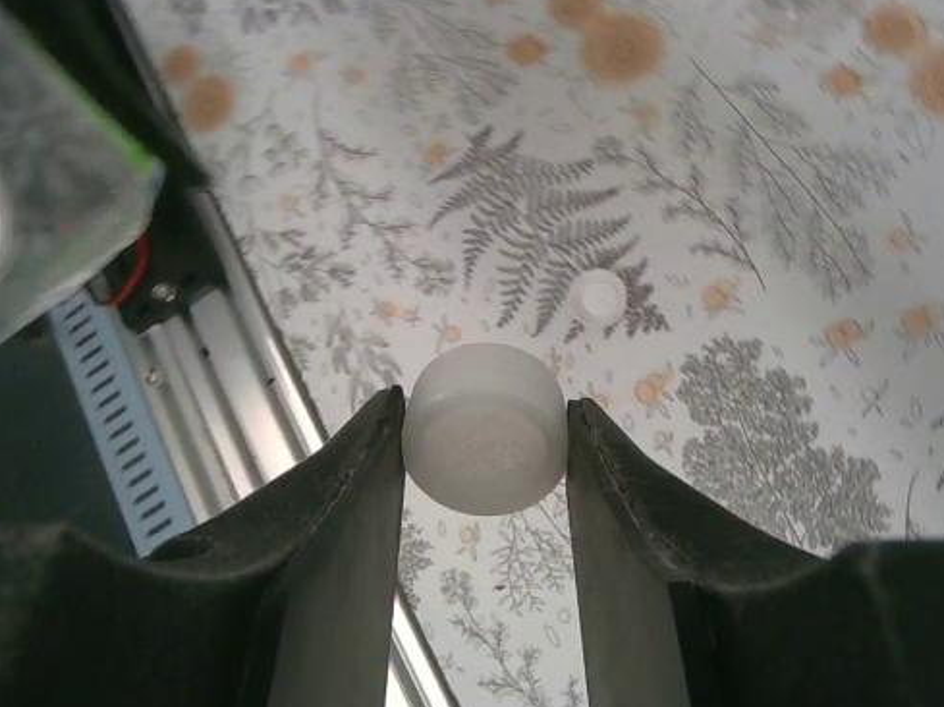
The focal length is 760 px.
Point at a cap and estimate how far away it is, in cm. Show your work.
Location: (487, 410)
Edges: (485, 344), (485, 514)
Span in the image = 514 - 344 = 170 px
True span ≈ 3.3 cm
Depth = focal length * true span / span in the image = 760 * 3.3 / 170 = 14.8 cm
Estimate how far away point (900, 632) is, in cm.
3.4
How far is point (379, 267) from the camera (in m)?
0.439
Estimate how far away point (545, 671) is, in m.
0.371
